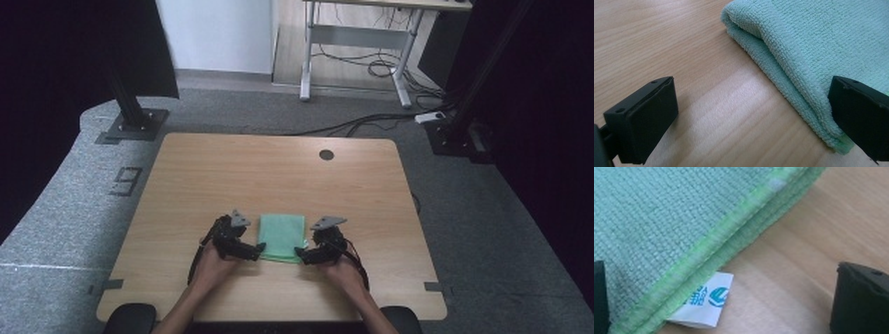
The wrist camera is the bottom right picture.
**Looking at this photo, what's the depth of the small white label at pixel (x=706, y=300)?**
4.1in.

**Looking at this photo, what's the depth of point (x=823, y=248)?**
4.8in.

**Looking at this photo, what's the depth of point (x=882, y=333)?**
3.0in.

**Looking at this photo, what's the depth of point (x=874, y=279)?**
3.2in.

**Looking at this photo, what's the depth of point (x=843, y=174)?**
5.5in.

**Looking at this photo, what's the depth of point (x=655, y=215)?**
4.3in.

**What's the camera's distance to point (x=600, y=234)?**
4.0in.

